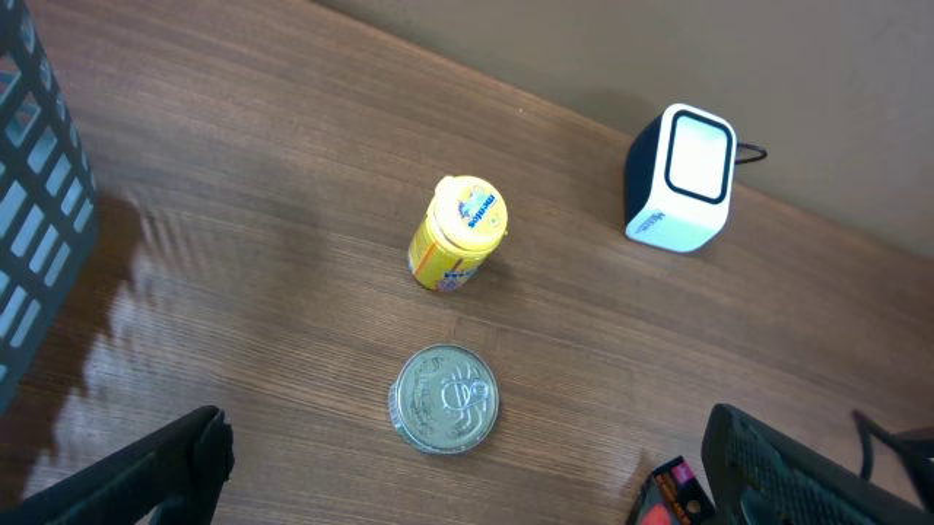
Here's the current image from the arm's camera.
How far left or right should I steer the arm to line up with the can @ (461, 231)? left 0.004 m
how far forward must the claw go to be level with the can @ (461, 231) 0.221 m
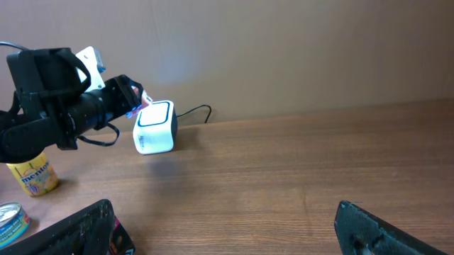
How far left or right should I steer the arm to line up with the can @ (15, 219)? left 0.326 m
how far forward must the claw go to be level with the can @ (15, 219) 0.188 m
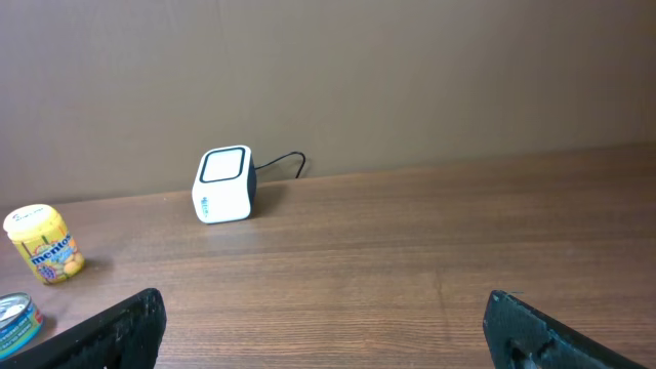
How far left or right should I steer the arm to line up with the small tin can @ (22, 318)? left 0.324 m
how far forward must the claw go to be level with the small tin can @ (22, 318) 0.186 m
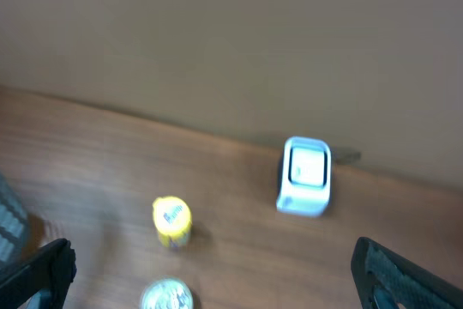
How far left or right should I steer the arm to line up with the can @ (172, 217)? left 0.062 m
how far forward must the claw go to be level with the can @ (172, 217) 0.260 m
